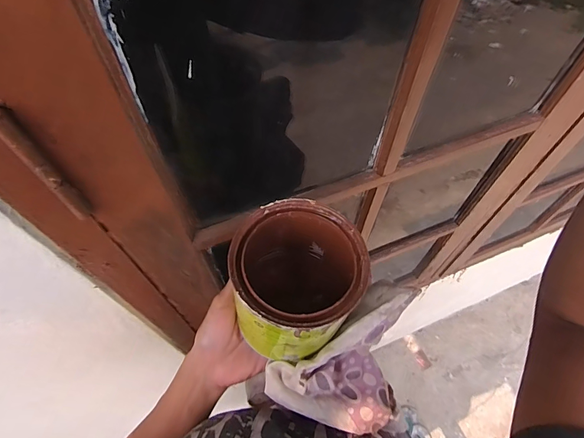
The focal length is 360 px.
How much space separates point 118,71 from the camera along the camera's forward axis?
0.222m

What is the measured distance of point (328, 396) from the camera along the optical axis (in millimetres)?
340

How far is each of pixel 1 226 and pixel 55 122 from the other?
0.348 feet

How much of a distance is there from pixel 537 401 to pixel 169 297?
41.2cm

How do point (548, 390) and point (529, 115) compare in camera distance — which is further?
point (529, 115)

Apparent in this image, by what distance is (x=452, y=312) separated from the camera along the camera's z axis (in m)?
1.898

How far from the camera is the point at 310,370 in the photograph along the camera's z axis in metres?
0.318

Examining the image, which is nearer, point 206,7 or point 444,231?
point 206,7

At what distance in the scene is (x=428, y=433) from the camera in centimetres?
166.9

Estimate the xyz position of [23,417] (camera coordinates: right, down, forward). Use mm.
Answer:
(-397, 293, 542)

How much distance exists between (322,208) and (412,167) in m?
0.214

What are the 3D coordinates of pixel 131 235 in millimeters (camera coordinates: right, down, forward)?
(-152, 15, 345)

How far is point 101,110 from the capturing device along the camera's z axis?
0.744 feet

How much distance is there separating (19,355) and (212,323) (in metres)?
0.268

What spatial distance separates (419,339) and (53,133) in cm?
208.9

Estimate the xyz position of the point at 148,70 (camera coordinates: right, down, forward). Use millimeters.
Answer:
(-174, -180, 444)

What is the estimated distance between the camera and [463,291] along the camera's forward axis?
1.841m

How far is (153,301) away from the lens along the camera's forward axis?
0.488 metres

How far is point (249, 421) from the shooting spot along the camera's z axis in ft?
1.117

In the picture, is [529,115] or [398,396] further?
[398,396]

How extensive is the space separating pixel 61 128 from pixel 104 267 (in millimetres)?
179

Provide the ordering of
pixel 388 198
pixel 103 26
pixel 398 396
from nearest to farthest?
pixel 103 26
pixel 398 396
pixel 388 198

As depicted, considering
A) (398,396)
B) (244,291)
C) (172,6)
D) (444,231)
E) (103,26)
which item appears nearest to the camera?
(103,26)
